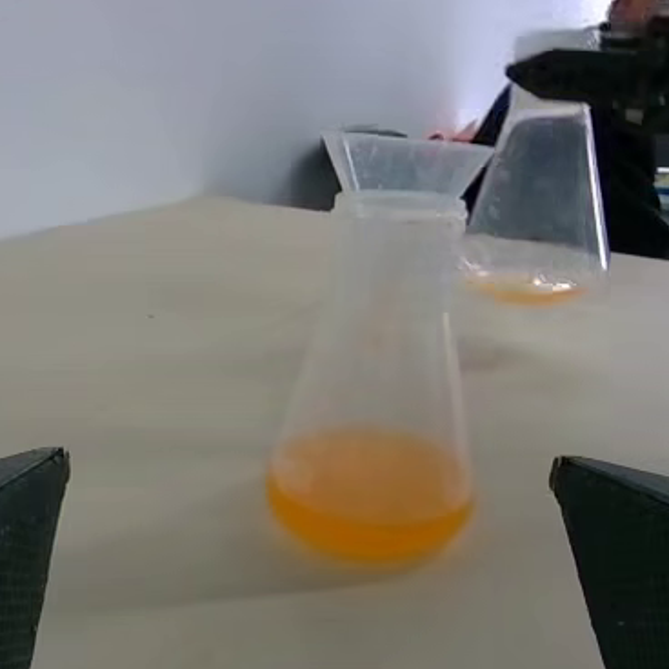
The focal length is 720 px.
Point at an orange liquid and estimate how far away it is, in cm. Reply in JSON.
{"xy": [337, 479], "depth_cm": 26.5}
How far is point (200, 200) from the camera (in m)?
0.874
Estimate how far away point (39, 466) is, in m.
0.089
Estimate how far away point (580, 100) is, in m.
0.368
